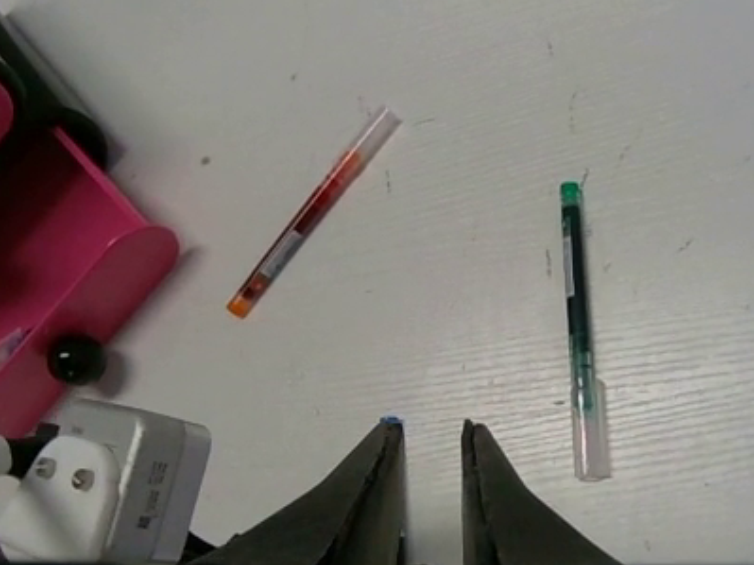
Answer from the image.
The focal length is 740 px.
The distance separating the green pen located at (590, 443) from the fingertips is 19.5 centimetres.
